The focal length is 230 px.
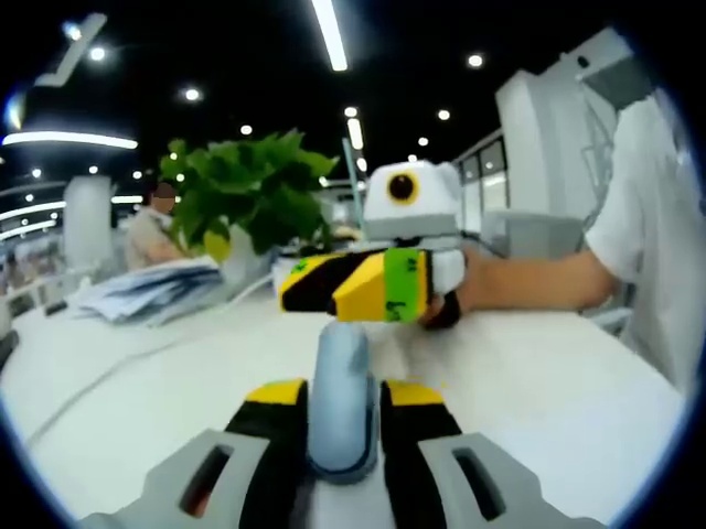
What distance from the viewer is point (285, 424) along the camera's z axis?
0.07 meters

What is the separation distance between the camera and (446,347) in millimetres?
178

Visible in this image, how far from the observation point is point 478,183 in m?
4.09

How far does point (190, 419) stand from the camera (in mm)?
94

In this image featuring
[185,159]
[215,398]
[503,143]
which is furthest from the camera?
[503,143]

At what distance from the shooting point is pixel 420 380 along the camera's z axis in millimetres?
140

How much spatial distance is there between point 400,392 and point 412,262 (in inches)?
2.24

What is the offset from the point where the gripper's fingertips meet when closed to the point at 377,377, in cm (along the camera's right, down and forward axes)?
(1.9, 2.0, 2.3)

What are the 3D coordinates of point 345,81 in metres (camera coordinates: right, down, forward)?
(-0.099, -2.629, 2.440)

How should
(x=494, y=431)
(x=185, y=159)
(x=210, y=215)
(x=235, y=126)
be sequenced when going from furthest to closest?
(x=235, y=126) → (x=210, y=215) → (x=185, y=159) → (x=494, y=431)

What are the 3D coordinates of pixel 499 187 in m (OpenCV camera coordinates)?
(2.540, -1.477, 3.338)

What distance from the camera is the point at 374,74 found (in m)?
2.29

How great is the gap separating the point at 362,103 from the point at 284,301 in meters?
4.03

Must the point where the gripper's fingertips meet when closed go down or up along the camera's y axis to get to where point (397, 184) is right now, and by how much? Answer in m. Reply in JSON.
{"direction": "up", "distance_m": 0.122}

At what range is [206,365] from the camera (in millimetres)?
154

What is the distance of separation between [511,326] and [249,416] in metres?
0.23

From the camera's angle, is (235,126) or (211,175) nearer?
(211,175)

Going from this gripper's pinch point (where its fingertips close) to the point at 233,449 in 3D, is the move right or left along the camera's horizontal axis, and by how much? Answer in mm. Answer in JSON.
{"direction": "left", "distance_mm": 34}

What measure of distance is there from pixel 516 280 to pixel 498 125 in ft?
13.35

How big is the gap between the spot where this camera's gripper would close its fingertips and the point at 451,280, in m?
0.07

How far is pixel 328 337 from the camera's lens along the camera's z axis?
0.319ft

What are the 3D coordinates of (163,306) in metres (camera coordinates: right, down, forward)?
(-0.263, 0.047, 0.247)

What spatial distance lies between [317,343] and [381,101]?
400.0 cm

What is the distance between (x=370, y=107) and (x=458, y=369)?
4155 mm

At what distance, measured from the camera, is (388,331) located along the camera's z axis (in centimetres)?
21.7

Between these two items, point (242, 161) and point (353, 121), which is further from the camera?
point (353, 121)

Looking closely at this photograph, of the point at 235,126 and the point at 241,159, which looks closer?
the point at 241,159
